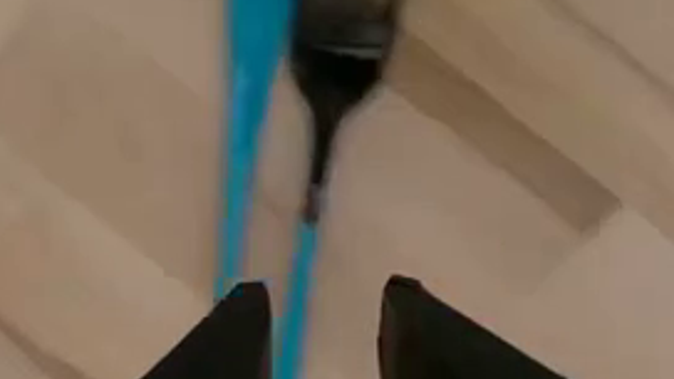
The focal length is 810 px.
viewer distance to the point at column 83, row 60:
8.0 in
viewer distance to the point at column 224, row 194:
8.3 in
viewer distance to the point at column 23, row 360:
9.1 in
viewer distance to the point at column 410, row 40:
7.7 in
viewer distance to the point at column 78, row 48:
8.0 in
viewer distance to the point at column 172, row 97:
8.0 in
